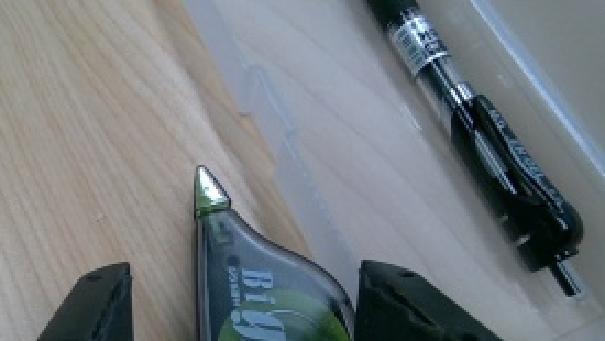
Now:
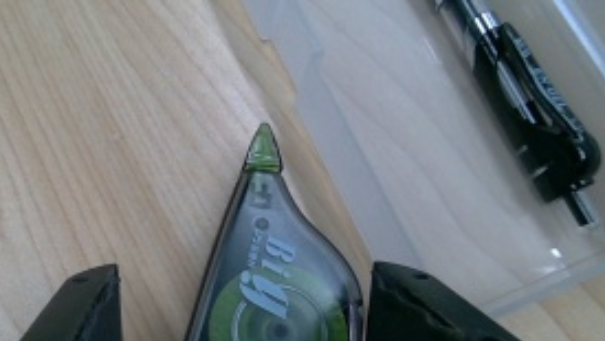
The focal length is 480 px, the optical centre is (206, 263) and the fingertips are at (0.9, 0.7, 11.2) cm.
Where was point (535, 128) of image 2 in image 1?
[516, 198]
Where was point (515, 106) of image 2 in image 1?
[495, 176]
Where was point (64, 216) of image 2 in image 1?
[46, 299]
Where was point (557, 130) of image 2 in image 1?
[537, 201]
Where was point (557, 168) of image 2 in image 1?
[539, 238]
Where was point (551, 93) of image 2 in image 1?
[527, 163]
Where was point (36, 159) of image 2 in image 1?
[18, 242]
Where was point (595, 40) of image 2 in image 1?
[568, 112]
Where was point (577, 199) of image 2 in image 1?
[562, 269]
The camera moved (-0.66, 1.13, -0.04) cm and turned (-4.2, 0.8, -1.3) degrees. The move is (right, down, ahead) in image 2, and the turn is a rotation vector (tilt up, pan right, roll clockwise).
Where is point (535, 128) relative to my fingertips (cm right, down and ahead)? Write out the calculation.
In image 1: (516, 198)
Lens distortion: small
With the camera's turn undone = (516, 198) rotated by (4.2, -0.8, 1.3) degrees = (512, 170)
Disparity in y = 170 - 128 = 42 px
Pixels from centre = 170 - 263 = -93 px
Depth = (focal length * move down - pixels from centre * move ahead) / disparity = (480 * 1.13 - (-93) * (-0.04)) / 42 = (542.4 - 3.72) / 42 = 538.68 / 42 = 12.8 cm
Right of the camera = (x - centre x) * depth / focal length = (535 - 206) * 12.8 / 480 = 8.8 cm
Down from the camera = (y - centre y) * depth / focal length = (128 - 263) * 12.8 / 480 = -3.6 cm
From the fingertips = (right, down, depth) - fingertips = (8.8, -3.6, 12.8) - (0.9, 0.7, 11.2) = (7.9, -4.3, 1.6) cm
If I closed now, would that point be between the fingertips? no
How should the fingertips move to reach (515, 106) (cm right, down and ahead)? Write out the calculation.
In image 1: (495, 176)
Lens distortion: small
With the camera's turn undone = (495, 176) rotated by (4.2, -0.8, 1.3) degrees = (493, 147)
Disparity in y = 147 - 106 = 41 px
Pixels from centre = 147 - 263 = -116 px
Depth = (focal length * move down - pixels from centre * move ahead) / disparity = (480 * 1.13 - (-116) * (-0.04)) / 41 = (542.4 - 4.64) / 41 = 537.76 / 41 = 13.1 cm
Right of the camera: about 8.6 cm
Down from the camera: about -4.3 cm
From the fingertips = (right, down, depth) - fingertips = (8.6, -4.3, 13.1) - (0.9, 0.7, 11.2) = (7.7, -5.0, 1.9) cm
If I closed now, would that point be between the fingertips? no
